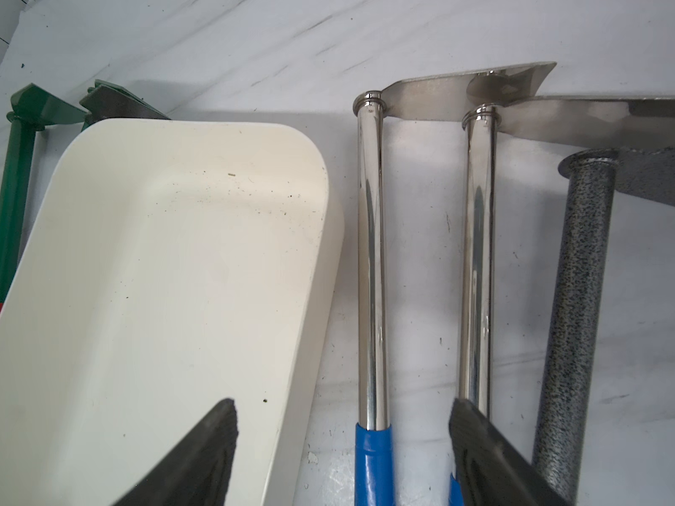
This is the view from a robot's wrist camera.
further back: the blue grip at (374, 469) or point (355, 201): Point (355, 201)
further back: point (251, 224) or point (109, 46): Point (109, 46)
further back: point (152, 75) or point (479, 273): Point (152, 75)
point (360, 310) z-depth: 214 mm
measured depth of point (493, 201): 200 mm
